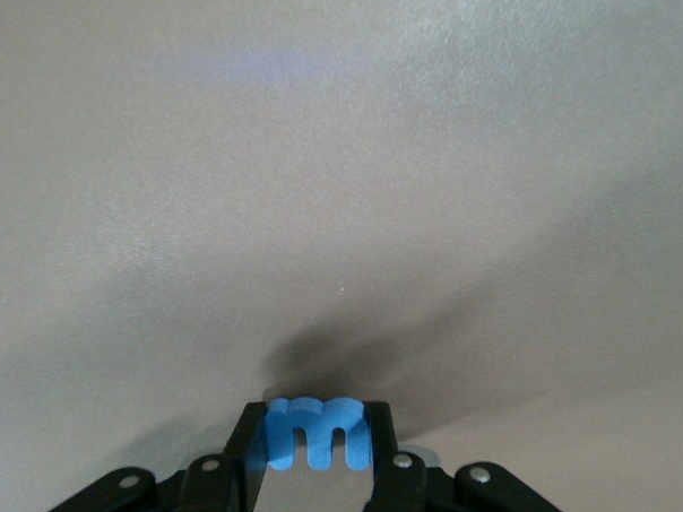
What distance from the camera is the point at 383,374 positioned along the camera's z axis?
0.157 meters

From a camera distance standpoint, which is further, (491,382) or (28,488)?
(28,488)

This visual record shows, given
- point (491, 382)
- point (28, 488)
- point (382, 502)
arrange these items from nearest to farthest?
point (382, 502), point (491, 382), point (28, 488)

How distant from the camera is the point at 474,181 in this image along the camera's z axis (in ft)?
0.468

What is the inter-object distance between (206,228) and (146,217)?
0.070ft

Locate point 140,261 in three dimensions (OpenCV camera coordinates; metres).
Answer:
(-0.071, 0.002, 0.155)

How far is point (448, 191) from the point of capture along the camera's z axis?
0.472ft

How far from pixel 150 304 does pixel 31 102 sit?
0.078 metres

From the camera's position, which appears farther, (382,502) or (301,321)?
(301,321)

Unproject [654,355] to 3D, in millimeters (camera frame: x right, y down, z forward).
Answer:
(110, 35, 150)

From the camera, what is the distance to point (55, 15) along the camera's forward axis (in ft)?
0.461

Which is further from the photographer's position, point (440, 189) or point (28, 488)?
point (28, 488)

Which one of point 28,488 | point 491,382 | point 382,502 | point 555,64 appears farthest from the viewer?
point 28,488

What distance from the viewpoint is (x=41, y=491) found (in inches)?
6.92

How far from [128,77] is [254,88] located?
1.65 inches

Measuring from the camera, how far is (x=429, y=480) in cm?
11.3

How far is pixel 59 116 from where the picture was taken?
0.481 ft

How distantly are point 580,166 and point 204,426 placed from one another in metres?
0.162

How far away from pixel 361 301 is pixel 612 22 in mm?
116

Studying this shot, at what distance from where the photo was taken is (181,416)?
0.544 feet

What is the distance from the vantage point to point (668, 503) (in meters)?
0.159

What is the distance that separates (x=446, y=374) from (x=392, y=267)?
44 millimetres

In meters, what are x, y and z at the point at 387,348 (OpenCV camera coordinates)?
(0.016, 0.033, 0.155)
